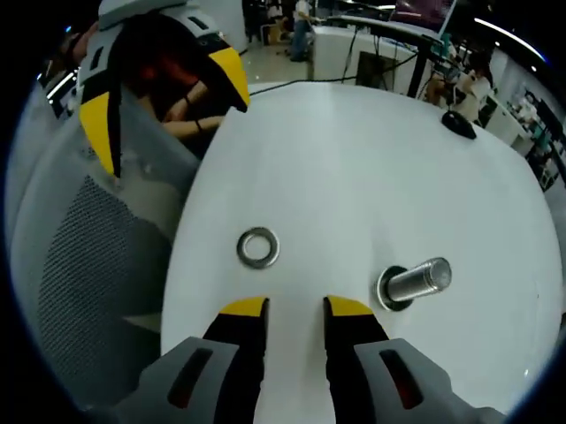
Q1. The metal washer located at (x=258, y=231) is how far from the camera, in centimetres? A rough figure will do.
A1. 16 centimeters

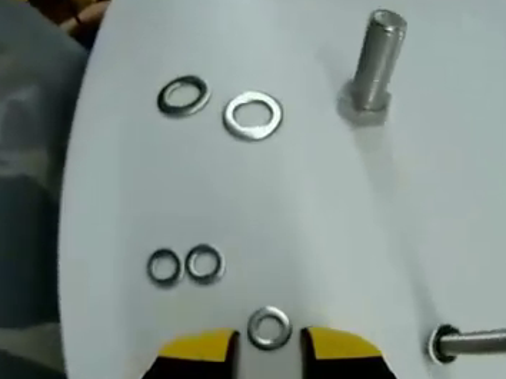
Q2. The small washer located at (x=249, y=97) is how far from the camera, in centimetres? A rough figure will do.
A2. 18 centimeters

